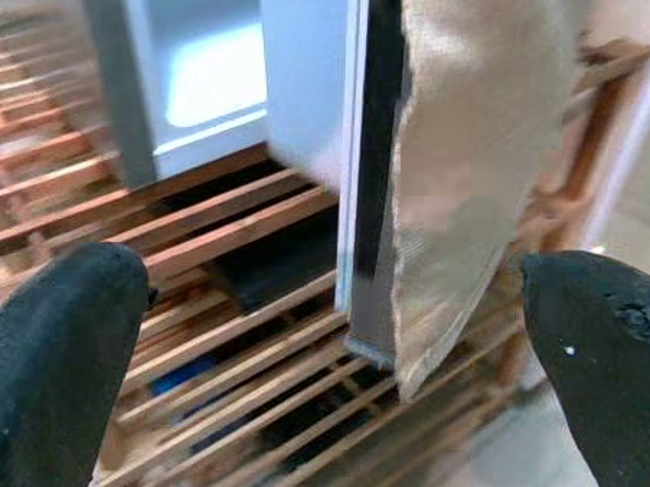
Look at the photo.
Depth to point (581, 137), please.
[A] 0.422 meters
[B] 0.637 meters

B

Is distance camera to point (140, 185) smaller than 0.27 meters?
[A] Yes
[B] No

B

Which is nearer in depth, point (100, 414) or point (545, 238)?
[A] point (545, 238)
[B] point (100, 414)

B

